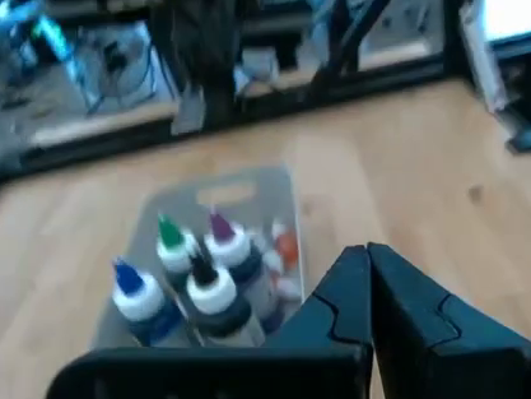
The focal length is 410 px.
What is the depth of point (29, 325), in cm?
39.1
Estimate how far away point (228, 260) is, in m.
0.276
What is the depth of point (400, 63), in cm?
67.6
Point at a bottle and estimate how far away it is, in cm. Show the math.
Location: (223, 319)
Edges: (194, 323), (237, 294)
Span in pixels = √((237 - 194)² + (323 - 294)²) = 52 px
Actual span ≈ 3.1 cm
Distance from the camera = focal length · actual span / span in pixels = 410 · 3.1 / 52 = 24.4 cm
